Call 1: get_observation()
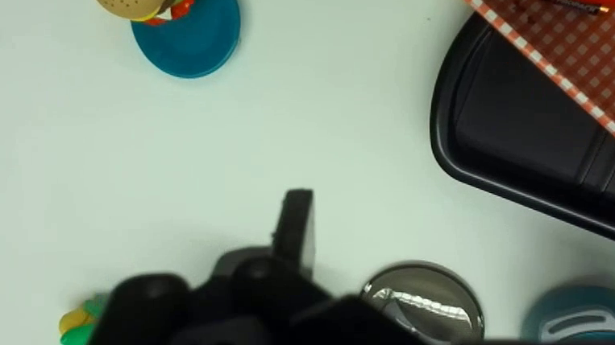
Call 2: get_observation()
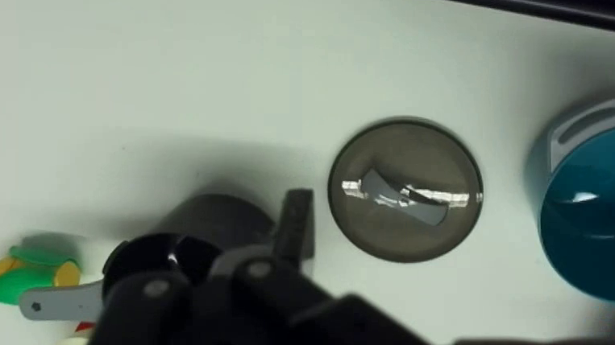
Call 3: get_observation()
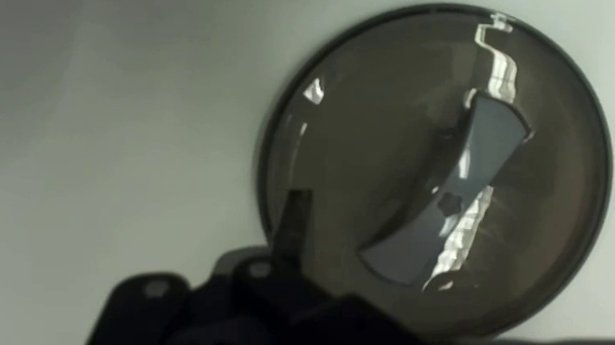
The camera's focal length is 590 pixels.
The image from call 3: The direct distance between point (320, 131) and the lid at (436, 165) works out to 38 millimetres.
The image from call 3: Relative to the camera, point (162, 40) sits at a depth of 176 millimetres.
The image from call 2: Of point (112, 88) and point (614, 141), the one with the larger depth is point (112, 88).
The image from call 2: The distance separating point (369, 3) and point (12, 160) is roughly 316 millimetres.
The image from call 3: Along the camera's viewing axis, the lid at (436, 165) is 185 millimetres out.
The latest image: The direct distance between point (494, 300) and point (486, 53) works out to 84 millimetres.
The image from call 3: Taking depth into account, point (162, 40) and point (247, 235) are 66 millimetres apart.
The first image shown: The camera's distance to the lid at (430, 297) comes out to 513 millimetres.
